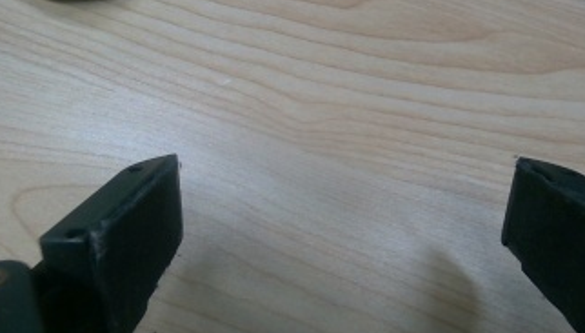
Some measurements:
- point (244, 113) z-depth: 0.135 m
- point (573, 108) z distance from camera: 0.146 m
- point (573, 155) z distance from camera: 0.135 m
- extra camera distance point (304, 151) compared to point (177, 179): 0.039 m
- point (435, 230) depth estimate: 0.118 m
- spatial distance point (435, 230) to point (177, 179): 0.076 m
- camera-to-point (108, 235) distance: 0.064 m
